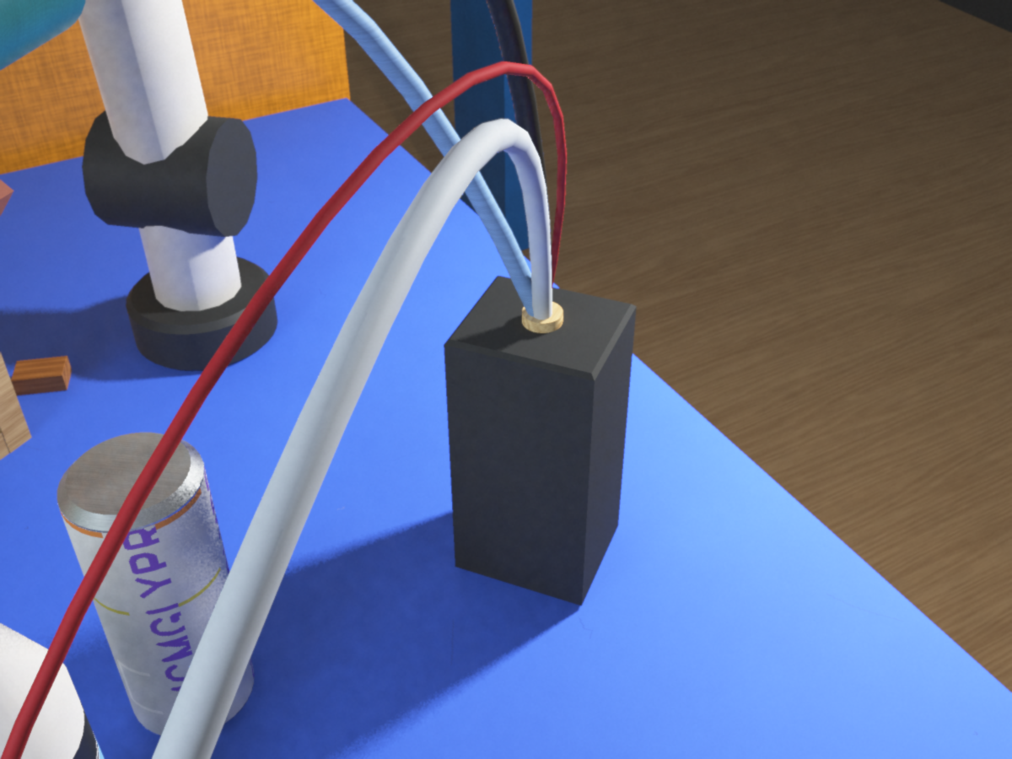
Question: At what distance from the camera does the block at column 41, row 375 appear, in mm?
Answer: about 644 millimetres

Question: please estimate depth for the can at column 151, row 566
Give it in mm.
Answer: about 392 millimetres

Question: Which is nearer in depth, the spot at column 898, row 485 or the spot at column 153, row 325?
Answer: the spot at column 153, row 325

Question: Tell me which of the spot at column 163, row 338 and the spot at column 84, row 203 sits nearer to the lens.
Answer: the spot at column 163, row 338

